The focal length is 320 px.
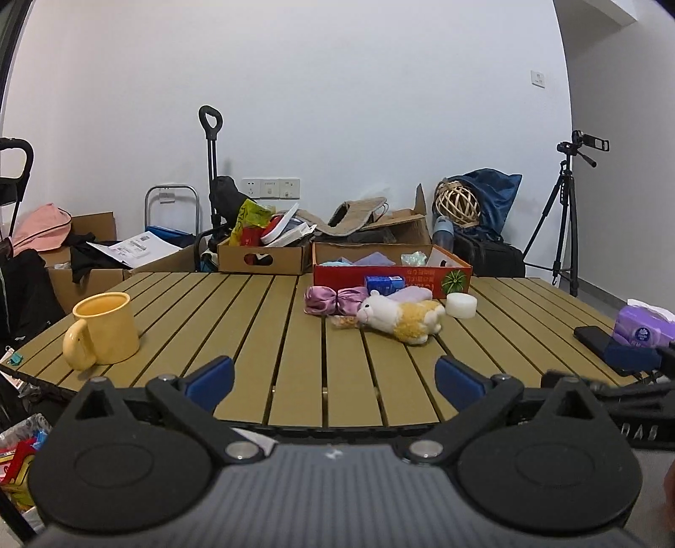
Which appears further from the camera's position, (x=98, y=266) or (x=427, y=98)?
(x=427, y=98)

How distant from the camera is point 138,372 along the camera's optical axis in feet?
1.100

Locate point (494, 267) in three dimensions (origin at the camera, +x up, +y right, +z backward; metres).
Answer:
(0.049, 0.535, -0.971)

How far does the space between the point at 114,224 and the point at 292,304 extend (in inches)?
50.86

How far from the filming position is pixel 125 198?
1.257 meters

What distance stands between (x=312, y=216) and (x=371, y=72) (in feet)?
2.506

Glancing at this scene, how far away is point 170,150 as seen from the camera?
1205 millimetres

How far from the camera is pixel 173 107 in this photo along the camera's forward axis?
1144mm

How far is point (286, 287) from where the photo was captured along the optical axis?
67.3 centimetres

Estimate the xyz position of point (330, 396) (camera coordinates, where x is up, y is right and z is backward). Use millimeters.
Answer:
(-125, -6, -327)

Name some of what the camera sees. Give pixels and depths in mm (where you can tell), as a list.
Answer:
- white foam disc (461, 304): 525 mm
- tripod (565, 211): 1019 mm
- small blue pack (383, 285)
- yellow mug (103, 331): 326 mm
- lilac soft cloth (411, 293)
- pink satin bow (333, 298): 520 mm

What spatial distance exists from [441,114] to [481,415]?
4.619 ft

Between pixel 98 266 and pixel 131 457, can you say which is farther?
pixel 98 266

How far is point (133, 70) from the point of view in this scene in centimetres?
105.7

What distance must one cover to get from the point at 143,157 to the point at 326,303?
1290mm

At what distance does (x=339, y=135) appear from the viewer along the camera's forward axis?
1.213m

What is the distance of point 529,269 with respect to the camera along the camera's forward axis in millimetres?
1368
